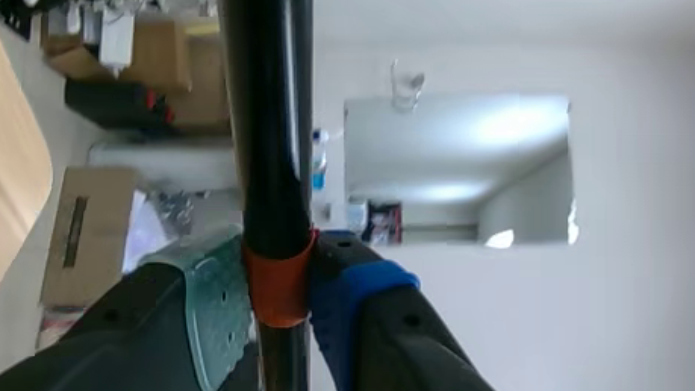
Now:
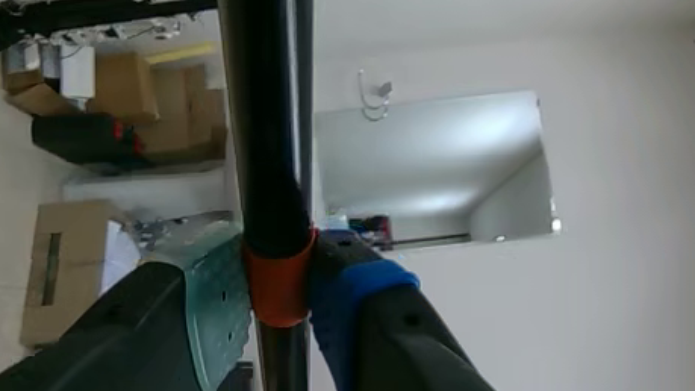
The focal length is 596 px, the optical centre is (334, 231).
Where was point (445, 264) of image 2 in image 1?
[454, 263]
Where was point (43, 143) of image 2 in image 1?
[74, 106]
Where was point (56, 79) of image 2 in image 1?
[96, 45]
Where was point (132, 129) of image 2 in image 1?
[164, 99]
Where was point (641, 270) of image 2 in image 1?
[654, 286]
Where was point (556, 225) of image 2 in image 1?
[574, 230]
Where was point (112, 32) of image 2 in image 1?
[155, 2]
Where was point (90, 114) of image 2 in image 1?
[123, 81]
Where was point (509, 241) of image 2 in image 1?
[522, 244]
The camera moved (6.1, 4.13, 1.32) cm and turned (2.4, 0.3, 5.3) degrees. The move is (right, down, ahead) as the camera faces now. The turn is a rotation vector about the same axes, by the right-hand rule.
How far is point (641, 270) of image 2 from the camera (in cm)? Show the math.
Match in image 1: (654, 286)
Lens distortion: small
With the camera's turn undone = (654, 286) rotated by (-2.4, -0.3, -5.3) degrees = (656, 281)
Shift in x = 656 - 641 = 15 px
Pixels from centre = 656 - 334 = 322 px
Depth = (focal length * move right - pixels from centre * move ahead) / shift = (596 * 6.1 - 322 * 1.32) / 15 = (3635.6 - 425.04) / 15 = 3210.56 / 15 = 214.0 cm
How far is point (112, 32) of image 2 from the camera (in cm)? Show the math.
Match in image 1: (155, 2)
Lens distortion: small
With the camera's turn undone = (155, 2) rotated by (-2.4, -0.3, -5.3) degrees = (135, 47)
Shift in x = 135 - 112 = 23 px
Pixels from centre = 135 - 334 = -199 px
Depth = (focal length * move right - pixels from centre * move ahead) / shift = (596 * 6.1 - (-199) * 1.32) / 23 = (3635.6 - (-262.68)) / 23 = 3898.28 / 23 = 169.5 cm
